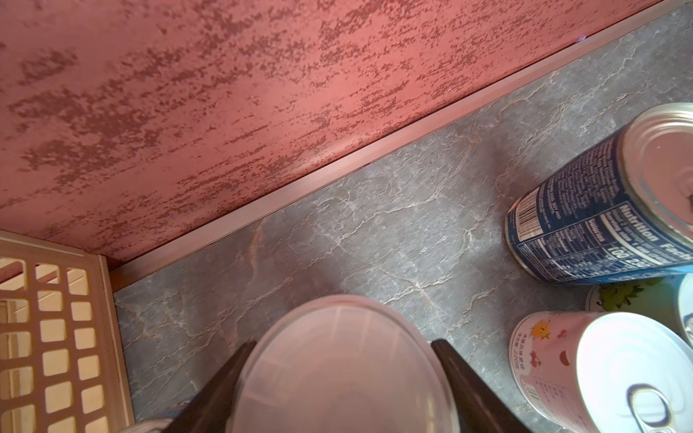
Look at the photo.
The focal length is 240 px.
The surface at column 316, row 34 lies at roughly 15.8 cm from the camera.
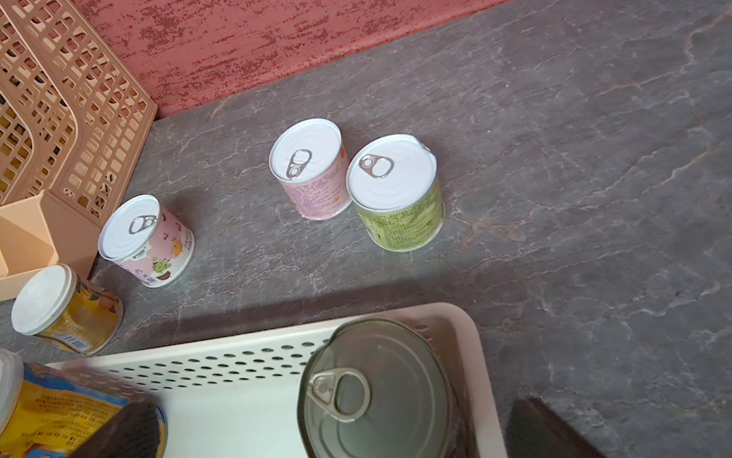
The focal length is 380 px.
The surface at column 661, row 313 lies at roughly 27.3 cm from the camera.
